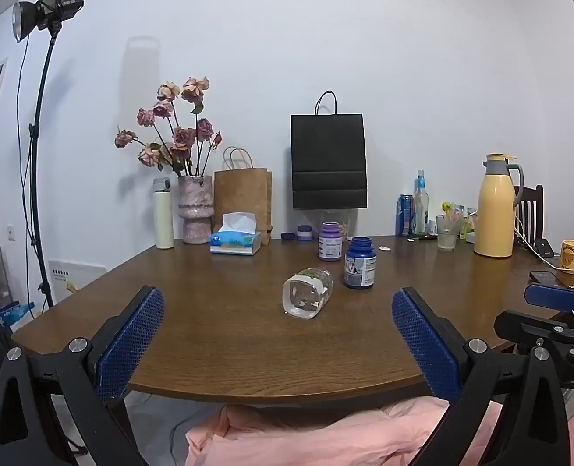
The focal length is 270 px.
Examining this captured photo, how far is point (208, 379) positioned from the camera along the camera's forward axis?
0.26 metres

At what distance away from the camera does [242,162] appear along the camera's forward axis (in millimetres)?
972

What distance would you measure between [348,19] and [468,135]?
76.6 centimetres

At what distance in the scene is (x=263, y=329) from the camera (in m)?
0.38

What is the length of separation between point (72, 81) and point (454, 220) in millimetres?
1720

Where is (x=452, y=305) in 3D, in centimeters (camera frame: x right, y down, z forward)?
(29.7, 13.6, 40.9)

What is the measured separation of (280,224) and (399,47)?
0.95m

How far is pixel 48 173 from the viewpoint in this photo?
0.91 m

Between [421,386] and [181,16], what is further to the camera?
[181,16]

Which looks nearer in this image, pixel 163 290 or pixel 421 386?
pixel 421 386

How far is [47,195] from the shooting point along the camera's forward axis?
0.93m

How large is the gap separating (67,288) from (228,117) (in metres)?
1.18

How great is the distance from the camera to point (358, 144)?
2.780ft

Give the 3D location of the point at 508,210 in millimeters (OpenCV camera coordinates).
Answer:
(660, -50, 603)

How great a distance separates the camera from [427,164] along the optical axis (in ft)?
3.32

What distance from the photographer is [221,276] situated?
1.972 ft

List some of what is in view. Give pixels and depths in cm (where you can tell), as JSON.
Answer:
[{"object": "black paper bag", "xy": [328, 161], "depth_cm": 86.5}, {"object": "brown wooden table", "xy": [209, 325], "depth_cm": 38.4}, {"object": "blue bottle", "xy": [359, 263], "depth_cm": 51.1}, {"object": "clear cup", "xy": [308, 292]}]

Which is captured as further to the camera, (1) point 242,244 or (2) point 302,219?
(2) point 302,219
